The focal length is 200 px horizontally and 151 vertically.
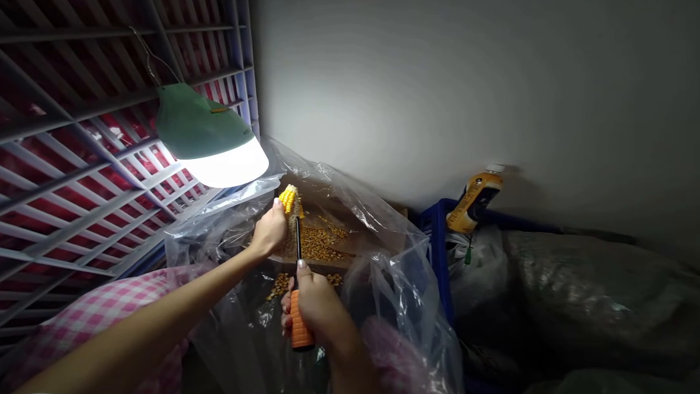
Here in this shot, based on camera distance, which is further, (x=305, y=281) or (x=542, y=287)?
(x=542, y=287)

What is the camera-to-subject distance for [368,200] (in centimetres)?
48.3

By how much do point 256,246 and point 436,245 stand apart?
1.254ft

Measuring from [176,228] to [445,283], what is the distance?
1.553 feet

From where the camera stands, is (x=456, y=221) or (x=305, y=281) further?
(x=456, y=221)

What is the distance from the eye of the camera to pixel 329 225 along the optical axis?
0.759 m

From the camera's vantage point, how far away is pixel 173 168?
10.27 inches

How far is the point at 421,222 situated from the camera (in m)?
0.636

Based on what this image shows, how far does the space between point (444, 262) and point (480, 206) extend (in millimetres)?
186

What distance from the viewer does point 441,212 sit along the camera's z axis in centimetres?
55.2

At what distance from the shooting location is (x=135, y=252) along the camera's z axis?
28.1cm

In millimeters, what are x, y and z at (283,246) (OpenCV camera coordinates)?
(-109, 106, 325)

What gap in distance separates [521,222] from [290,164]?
697 mm

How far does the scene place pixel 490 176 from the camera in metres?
0.463

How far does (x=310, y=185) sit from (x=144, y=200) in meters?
0.380

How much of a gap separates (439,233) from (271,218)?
1.259 feet

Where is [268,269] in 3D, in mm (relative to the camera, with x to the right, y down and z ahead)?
(-180, 211, 440)

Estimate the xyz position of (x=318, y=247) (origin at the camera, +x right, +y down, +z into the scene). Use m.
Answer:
(-0.112, 0.230, 0.695)

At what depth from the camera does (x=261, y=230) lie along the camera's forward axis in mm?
309

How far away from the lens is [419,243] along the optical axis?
375mm
